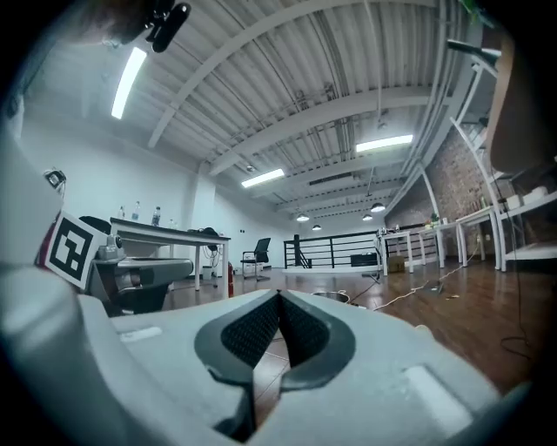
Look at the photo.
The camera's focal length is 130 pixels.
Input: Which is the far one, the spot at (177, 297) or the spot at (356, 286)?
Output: the spot at (356, 286)
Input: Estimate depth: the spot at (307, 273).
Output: 3.55 meters
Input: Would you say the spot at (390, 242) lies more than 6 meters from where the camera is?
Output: no
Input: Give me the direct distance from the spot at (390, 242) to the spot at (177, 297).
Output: 4.20 meters
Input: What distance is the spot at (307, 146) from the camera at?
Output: 2.86 meters
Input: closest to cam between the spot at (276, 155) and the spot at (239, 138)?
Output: the spot at (239, 138)
